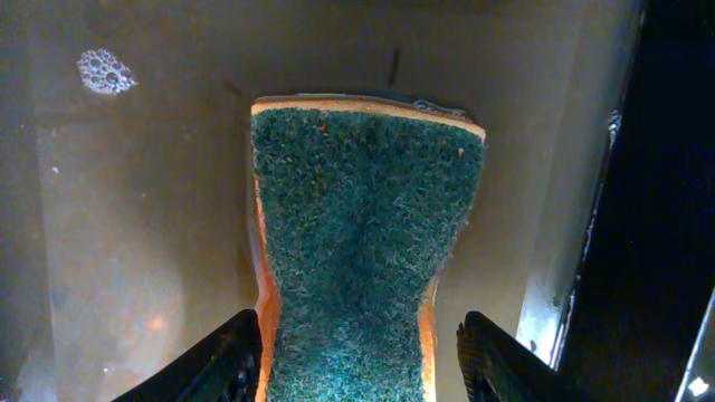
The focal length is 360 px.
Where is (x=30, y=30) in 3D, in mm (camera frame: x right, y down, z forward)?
(-80, -42, 88)

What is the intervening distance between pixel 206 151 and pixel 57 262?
54 millimetres

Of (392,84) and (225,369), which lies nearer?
(225,369)

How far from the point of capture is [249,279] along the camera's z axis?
0.11 metres

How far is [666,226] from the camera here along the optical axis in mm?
89

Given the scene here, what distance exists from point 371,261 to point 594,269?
7.1cm

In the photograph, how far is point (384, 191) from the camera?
8.1 centimetres

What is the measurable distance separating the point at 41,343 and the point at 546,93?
164mm

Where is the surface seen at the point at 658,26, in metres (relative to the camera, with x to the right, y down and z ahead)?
(0.076, -0.045, 0.092)

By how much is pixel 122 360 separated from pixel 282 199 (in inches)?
3.16

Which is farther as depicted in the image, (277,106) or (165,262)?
(165,262)

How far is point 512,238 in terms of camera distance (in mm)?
110

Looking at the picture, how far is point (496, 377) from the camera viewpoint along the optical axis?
7.0cm

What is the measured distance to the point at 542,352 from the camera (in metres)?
0.12

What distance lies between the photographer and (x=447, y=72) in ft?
0.32

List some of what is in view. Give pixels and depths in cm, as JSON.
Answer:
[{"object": "sponge", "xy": [363, 223], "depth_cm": 8.3}]

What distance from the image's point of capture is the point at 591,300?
10.7 cm
